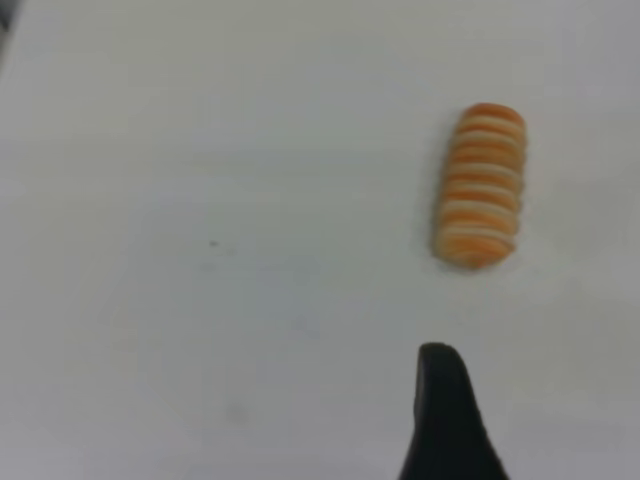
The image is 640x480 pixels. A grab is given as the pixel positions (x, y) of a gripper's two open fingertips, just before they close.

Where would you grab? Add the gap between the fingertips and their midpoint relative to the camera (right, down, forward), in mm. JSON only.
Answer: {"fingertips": [[428, 178], [530, 201]], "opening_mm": 83, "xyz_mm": [124, -47, 501]}

